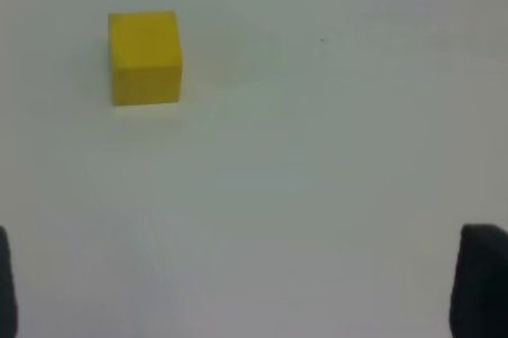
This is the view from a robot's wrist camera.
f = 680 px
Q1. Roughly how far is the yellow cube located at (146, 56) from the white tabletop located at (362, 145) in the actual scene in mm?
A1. 135 mm

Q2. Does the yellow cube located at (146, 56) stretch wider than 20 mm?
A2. yes

